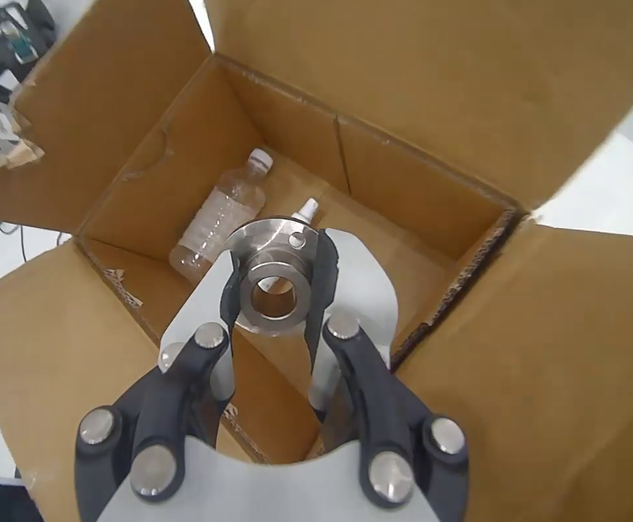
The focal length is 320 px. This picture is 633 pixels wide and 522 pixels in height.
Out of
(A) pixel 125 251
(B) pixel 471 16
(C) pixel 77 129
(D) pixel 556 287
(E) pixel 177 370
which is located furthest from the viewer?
(A) pixel 125 251

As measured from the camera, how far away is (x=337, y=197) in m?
0.39

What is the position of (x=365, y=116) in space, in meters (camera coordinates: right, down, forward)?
(0.034, -0.105, 0.226)

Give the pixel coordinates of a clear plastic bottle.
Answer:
(219, 216)

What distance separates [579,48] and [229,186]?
0.34 metres

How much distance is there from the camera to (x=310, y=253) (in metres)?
0.13

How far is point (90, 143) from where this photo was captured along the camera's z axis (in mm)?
230

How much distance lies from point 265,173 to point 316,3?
24.0 centimetres

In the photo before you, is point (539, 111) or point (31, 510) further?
point (31, 510)

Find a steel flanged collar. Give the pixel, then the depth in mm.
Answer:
[268,236], 136 mm

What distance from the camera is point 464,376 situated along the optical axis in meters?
0.19

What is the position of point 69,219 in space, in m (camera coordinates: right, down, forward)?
(-0.226, -0.039, 0.258)

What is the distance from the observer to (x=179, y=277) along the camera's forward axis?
0.40 m

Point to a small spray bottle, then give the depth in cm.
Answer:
(306, 209), 37.7 cm

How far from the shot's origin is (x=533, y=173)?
180 millimetres

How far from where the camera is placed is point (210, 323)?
89mm

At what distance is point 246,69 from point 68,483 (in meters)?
0.35

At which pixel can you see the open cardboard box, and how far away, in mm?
[396, 185], 281 mm

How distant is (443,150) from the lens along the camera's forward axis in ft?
0.68

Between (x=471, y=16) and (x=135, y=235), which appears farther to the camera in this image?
(x=135, y=235)

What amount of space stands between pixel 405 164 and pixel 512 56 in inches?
4.23
